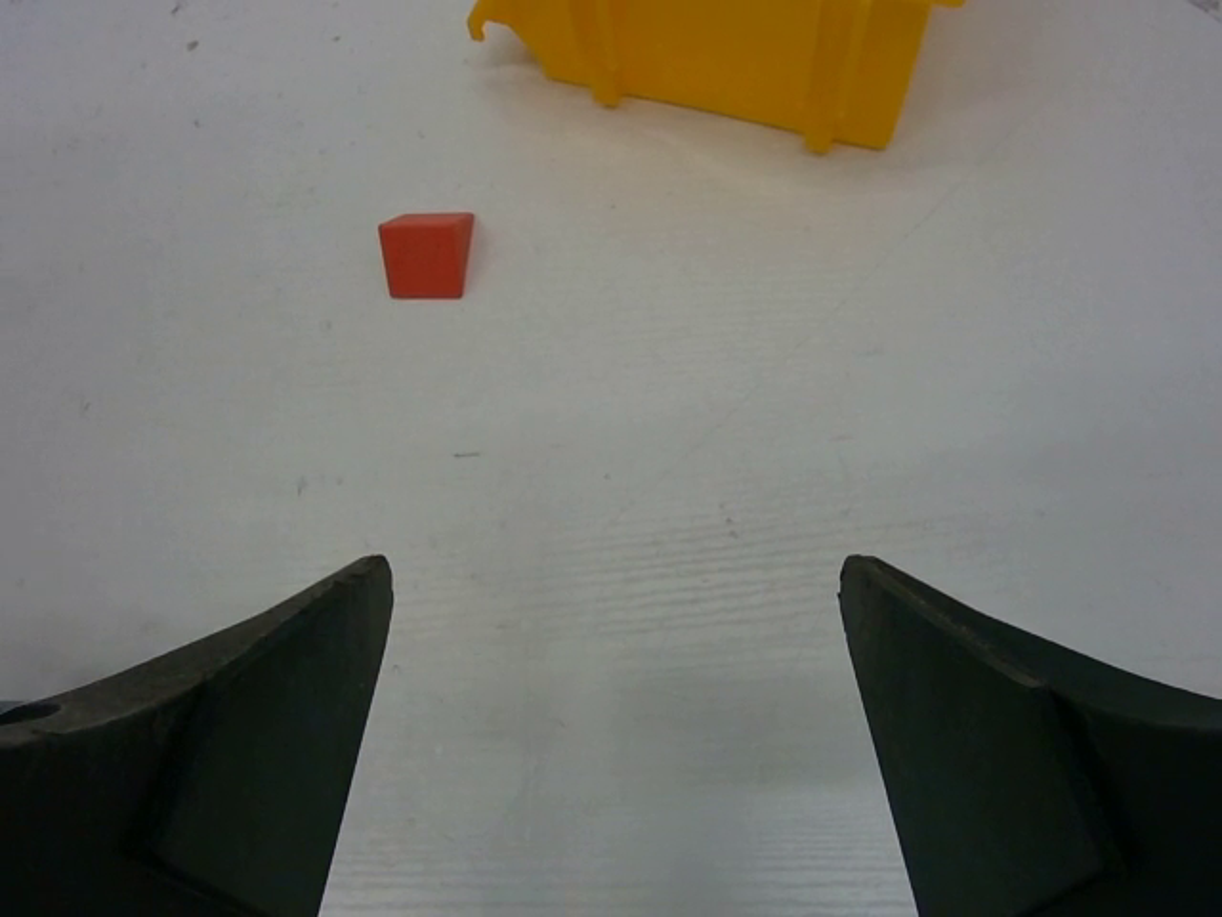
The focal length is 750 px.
0.8 in wide hole, the red block pass or not -> No
I'd like the distance from the camera to the red block. No need to be exact. -> 11 in
